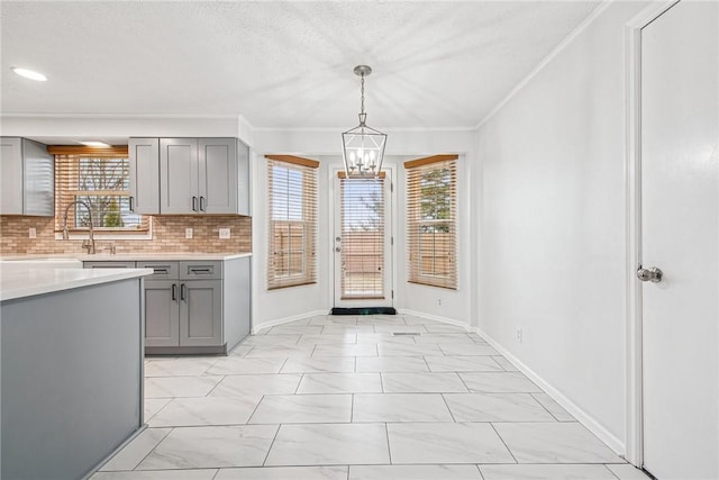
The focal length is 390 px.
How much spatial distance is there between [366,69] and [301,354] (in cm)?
254

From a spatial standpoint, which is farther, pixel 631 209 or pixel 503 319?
pixel 503 319

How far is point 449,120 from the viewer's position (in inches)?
164

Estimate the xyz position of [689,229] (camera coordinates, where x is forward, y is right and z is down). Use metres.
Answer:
(1.55, 1.32, -0.04)

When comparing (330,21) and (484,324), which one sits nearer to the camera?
(330,21)

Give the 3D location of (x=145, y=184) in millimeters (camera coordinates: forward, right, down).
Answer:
(3988, -2213, -569)

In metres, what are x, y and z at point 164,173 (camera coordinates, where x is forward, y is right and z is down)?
(3.98, -2.01, -0.68)

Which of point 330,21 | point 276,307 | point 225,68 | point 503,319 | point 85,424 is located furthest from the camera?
point 276,307

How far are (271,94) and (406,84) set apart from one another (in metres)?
1.18

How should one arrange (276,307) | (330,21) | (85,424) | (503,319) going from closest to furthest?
(85,424) < (330,21) < (503,319) < (276,307)

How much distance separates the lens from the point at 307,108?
375cm

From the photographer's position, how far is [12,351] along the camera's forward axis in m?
1.39

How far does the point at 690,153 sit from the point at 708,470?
1224mm

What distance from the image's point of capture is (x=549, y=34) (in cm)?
240

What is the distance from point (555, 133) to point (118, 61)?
10.1ft

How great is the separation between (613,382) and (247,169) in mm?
3857

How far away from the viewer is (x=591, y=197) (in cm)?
218

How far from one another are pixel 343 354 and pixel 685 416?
2558 mm

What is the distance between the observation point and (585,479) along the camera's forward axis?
1.76m

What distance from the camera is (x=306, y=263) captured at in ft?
17.5

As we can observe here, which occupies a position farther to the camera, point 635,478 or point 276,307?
point 276,307

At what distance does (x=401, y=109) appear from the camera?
3.77 m

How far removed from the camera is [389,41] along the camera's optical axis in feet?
7.98
